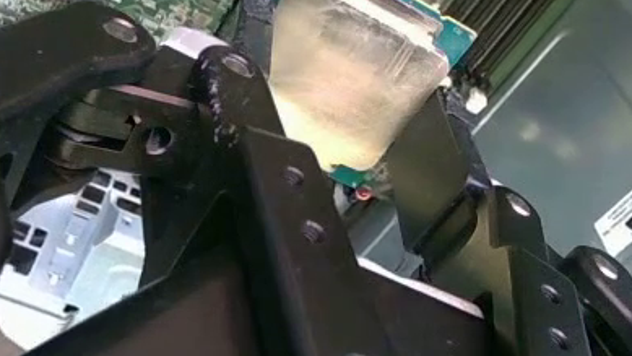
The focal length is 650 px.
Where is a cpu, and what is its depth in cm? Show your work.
Pixel: (361, 60)
Opposite edges: (273, 11), (415, 113)
Apparent size = √((415 - 273)² + (113 - 11)²) = 175 px
Actual size ≈ 4.2 cm
Distance = focal length · actual size / apparent size = 650 · 4.2 / 175 = 15.6 cm
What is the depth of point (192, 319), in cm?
6.8
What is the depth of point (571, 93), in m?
0.265
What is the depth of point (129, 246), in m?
0.262
